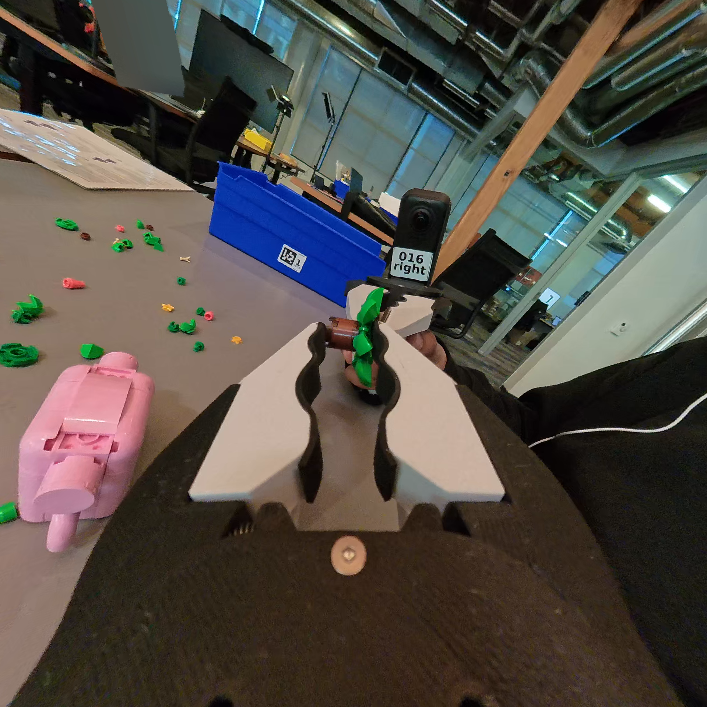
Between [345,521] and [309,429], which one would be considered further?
[345,521]

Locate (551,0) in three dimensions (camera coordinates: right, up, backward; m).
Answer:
(1.730, 3.095, -2.598)

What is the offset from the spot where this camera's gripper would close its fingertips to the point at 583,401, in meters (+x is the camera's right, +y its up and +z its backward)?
(0.264, -0.069, -0.188)

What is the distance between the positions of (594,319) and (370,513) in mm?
3162

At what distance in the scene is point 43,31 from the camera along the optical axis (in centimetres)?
150.9

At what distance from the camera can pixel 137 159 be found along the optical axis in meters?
0.584

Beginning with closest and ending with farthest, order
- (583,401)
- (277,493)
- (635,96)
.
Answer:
(277,493), (583,401), (635,96)

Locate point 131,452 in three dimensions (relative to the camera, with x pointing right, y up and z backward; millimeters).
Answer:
(-87, -39, -116)

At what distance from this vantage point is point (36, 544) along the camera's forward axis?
0.378 ft

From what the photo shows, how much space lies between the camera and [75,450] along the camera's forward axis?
0.346ft

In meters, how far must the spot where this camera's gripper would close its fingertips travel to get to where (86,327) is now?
0.196

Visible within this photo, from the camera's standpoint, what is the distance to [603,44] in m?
2.009

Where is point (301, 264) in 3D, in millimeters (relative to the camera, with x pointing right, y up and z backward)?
(-85, 144, -482)

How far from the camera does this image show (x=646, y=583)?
0.170 meters

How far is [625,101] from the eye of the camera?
2814mm

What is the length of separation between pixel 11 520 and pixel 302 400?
13.4 centimetres

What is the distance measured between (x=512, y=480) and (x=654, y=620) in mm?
189

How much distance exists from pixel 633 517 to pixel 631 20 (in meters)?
3.587

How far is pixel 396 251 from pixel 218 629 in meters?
0.292

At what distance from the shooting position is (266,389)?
0.301ft

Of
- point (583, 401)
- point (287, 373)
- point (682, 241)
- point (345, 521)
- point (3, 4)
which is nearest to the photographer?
point (287, 373)

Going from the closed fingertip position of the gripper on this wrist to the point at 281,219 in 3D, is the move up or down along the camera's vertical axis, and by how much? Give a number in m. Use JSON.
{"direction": "up", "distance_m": 0.186}

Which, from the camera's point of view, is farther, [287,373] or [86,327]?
[86,327]

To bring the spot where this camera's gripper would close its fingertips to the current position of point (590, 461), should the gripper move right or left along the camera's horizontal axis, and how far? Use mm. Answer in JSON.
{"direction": "right", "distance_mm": 199}

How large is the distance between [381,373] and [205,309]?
10.06 inches

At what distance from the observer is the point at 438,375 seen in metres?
0.098

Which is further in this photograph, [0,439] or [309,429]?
[0,439]
